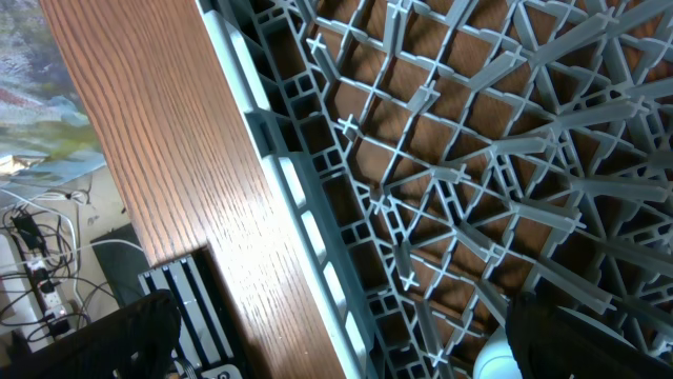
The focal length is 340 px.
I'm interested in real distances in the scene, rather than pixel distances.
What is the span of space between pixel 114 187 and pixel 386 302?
4.307 feet

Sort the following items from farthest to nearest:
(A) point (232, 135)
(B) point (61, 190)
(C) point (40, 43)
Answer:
(B) point (61, 190) > (C) point (40, 43) > (A) point (232, 135)

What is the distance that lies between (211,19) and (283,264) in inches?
8.41

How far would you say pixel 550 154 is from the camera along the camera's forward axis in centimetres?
27.3

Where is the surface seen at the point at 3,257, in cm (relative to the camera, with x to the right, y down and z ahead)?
(-132.7, 26.4, 133.8)

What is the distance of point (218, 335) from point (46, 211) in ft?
4.662

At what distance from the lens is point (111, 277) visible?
4.280ft

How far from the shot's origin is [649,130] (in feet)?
0.882

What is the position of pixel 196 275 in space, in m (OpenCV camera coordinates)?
(-0.135, 0.080, 0.322)

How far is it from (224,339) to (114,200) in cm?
121.1

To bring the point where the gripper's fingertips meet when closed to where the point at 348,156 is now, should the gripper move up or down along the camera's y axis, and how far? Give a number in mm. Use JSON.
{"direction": "up", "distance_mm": 63}

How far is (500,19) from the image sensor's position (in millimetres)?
274

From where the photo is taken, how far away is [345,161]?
0.294m

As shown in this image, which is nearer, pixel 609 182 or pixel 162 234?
pixel 609 182

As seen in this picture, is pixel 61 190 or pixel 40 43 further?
pixel 61 190

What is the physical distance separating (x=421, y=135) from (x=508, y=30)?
108 millimetres

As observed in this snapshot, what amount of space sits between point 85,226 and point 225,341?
1.310 meters

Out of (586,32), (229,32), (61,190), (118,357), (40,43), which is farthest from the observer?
(61,190)

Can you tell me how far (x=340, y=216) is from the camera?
0.305 metres

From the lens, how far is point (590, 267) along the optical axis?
0.284m

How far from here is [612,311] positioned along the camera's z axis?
0.933 ft

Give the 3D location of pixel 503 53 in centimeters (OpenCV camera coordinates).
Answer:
(13.3, -11.2, 27.6)

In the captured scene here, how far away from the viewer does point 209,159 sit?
12.81 inches

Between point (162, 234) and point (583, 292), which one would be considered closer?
point (583, 292)

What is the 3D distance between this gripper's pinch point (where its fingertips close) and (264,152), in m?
0.139

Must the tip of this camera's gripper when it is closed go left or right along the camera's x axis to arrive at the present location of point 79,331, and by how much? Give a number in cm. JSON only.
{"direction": "left", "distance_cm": 5.2}

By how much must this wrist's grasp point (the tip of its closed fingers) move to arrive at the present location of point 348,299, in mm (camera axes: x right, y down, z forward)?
(8, 50, 167)
